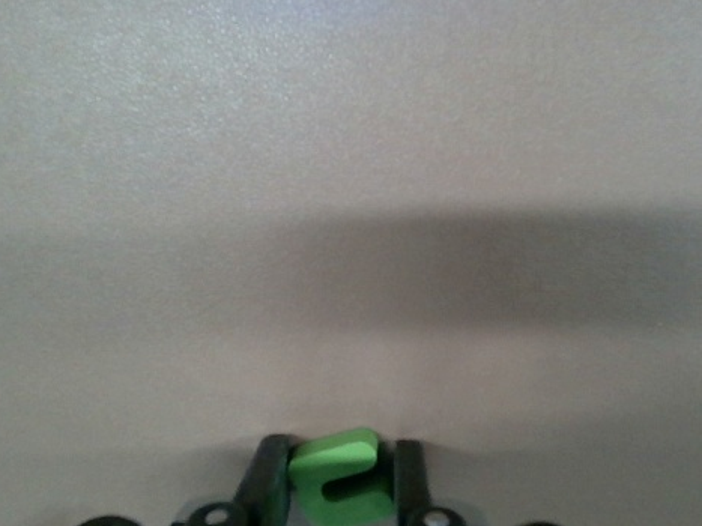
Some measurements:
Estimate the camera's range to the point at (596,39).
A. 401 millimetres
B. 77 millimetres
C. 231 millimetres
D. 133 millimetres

D.

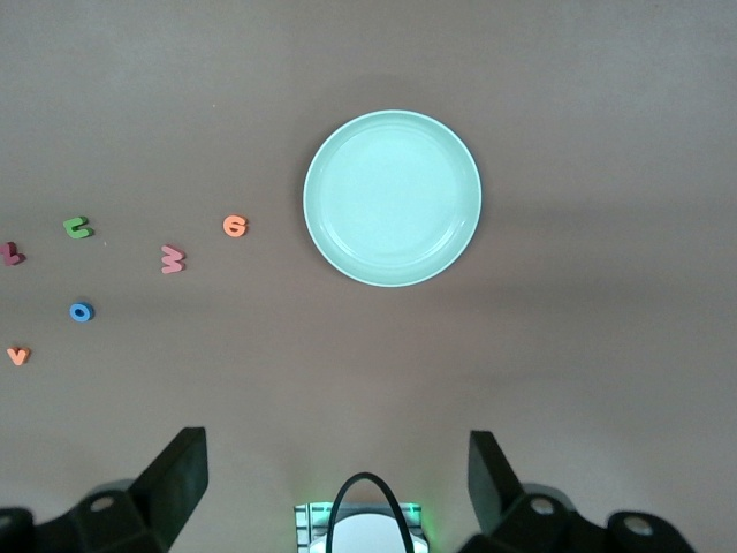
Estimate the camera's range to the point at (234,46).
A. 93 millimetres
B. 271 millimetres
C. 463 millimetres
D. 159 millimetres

C.

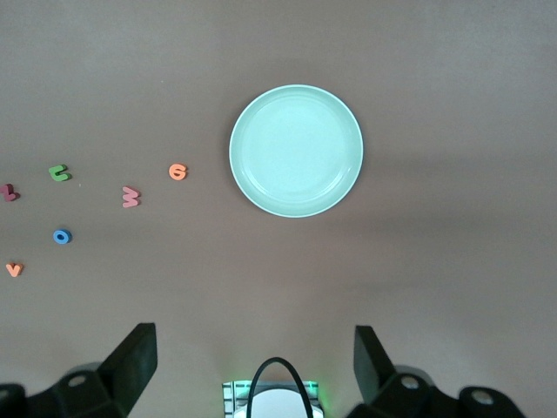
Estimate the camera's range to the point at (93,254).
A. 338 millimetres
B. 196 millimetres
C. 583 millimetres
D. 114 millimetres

C.

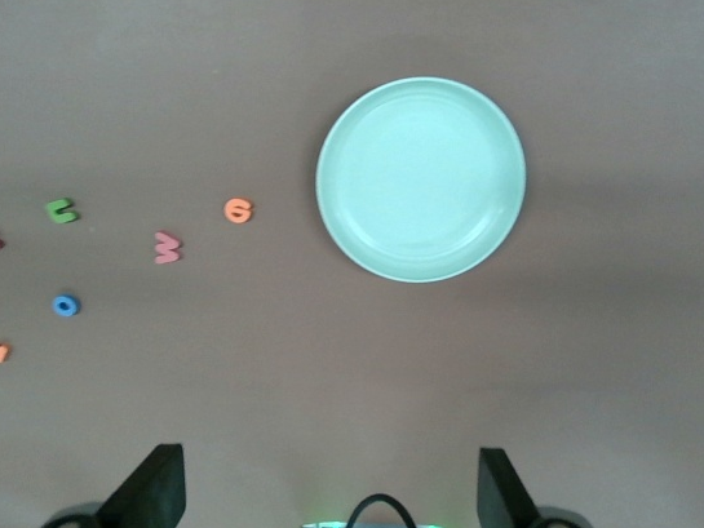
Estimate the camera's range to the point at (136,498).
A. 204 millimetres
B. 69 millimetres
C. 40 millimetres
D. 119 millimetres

D.

